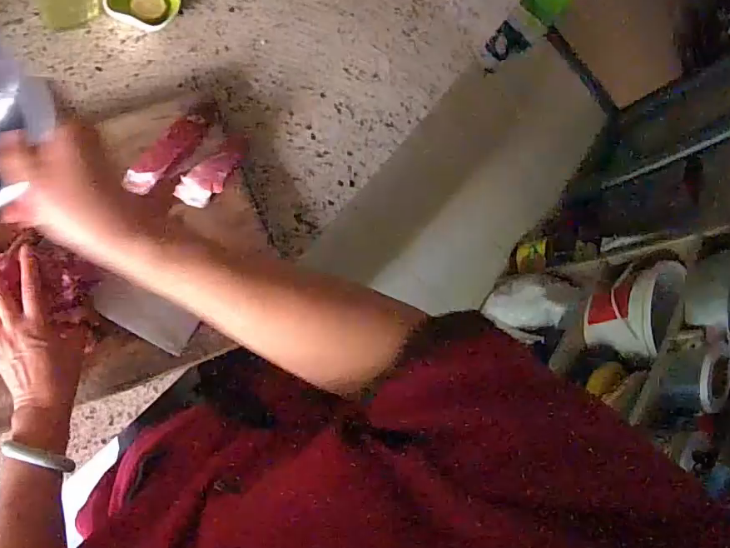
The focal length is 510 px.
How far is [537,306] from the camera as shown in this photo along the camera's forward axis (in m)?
1.244

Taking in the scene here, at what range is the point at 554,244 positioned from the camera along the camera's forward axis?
4.574 feet

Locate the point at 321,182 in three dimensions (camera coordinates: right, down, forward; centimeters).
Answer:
(-5.3, -11.1, 61.8)

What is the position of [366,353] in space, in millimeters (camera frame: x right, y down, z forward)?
(3, 50, 326)

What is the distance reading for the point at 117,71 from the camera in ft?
1.720

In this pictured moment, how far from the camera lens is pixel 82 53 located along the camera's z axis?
506mm

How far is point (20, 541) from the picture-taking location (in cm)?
30.1

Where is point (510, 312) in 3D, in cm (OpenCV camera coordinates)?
(38.7, 11.0, 131.6)

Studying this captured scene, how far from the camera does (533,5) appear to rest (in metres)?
1.488

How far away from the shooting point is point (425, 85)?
27.47 inches

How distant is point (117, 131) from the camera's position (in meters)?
0.479

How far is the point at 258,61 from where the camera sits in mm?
598
